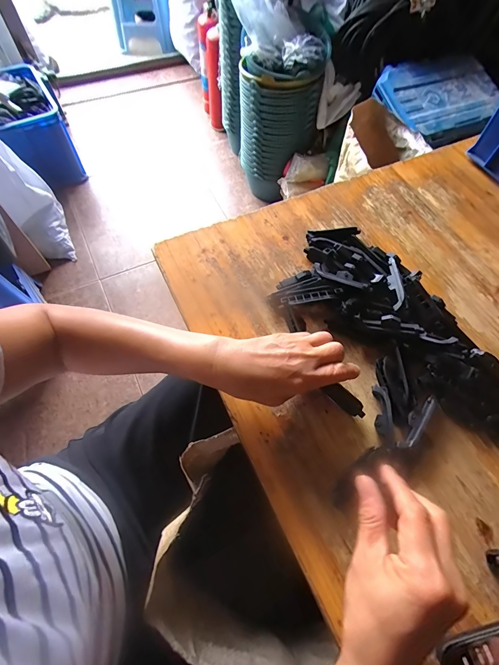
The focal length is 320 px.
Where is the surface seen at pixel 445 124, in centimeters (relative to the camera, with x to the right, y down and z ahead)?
(65.5, -69.5, 107.5)

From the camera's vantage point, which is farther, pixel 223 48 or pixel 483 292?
pixel 223 48

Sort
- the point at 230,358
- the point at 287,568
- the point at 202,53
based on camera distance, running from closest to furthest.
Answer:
1. the point at 230,358
2. the point at 287,568
3. the point at 202,53

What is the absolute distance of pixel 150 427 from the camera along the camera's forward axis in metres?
0.454

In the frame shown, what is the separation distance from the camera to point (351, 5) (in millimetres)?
1121

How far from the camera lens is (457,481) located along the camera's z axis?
316mm

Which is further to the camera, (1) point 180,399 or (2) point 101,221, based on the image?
(2) point 101,221

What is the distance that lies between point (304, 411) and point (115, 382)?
940 millimetres

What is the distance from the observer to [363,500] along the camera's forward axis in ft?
0.790

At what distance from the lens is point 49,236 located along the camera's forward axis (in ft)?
4.437

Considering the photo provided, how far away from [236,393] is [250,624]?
1.185 ft

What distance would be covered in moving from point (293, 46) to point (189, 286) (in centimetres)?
111.7

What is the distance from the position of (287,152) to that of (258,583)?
1.392m

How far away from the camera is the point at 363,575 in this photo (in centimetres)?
21.2

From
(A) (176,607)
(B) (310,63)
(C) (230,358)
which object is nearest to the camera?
(C) (230,358)

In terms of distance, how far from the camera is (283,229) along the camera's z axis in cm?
45.1

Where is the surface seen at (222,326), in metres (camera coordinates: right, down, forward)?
(-0.032, -0.007, 0.380)

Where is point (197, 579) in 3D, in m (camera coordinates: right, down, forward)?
(-0.072, 0.343, 0.446)

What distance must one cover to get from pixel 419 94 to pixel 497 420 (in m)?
1.234

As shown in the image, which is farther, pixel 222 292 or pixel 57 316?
pixel 222 292

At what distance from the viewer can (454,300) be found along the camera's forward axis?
0.411 m

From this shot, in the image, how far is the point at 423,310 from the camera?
14.87 inches

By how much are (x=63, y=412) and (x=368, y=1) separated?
1.710 m
